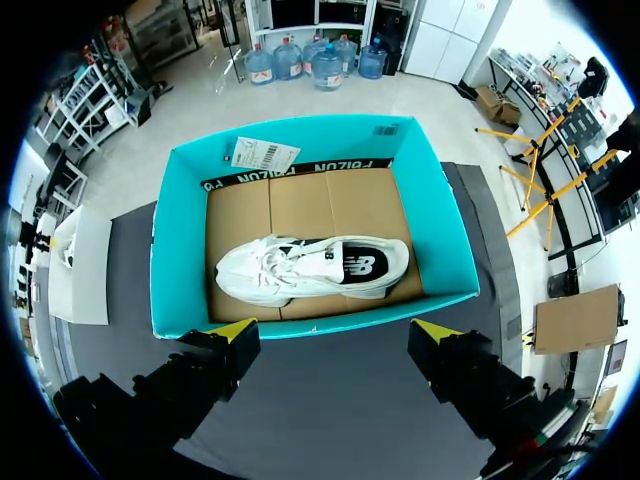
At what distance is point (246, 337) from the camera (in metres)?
0.089

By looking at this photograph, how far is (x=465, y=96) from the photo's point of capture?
183.0 cm

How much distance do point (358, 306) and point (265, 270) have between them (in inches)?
6.39

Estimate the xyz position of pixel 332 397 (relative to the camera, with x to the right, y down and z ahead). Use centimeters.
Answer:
(-0.4, 26.3, 29.7)

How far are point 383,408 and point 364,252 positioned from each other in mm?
292

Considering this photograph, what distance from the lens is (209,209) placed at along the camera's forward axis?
366 millimetres

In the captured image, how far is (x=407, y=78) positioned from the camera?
1.792 m

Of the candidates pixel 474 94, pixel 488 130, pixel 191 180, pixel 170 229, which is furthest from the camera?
pixel 474 94

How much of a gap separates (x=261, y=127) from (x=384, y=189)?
0.846 ft

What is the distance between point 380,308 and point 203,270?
0.321 meters

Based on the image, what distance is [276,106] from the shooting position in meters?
1.494

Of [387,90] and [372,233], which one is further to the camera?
[387,90]

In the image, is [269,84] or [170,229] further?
[269,84]

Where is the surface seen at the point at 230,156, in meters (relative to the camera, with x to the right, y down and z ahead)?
(-0.176, -0.151, 0.301)

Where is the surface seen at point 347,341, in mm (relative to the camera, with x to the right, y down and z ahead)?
(21, 160, 327)

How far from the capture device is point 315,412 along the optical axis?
28.6 centimetres

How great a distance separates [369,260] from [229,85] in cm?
253.7

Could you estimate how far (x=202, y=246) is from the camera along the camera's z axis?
337 millimetres

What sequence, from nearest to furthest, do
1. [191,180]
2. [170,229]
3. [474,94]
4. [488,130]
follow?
[170,229], [191,180], [488,130], [474,94]

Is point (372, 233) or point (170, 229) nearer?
point (170, 229)

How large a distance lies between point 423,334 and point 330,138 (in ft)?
1.036

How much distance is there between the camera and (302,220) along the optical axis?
14.80 inches

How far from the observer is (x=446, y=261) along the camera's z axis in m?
0.271
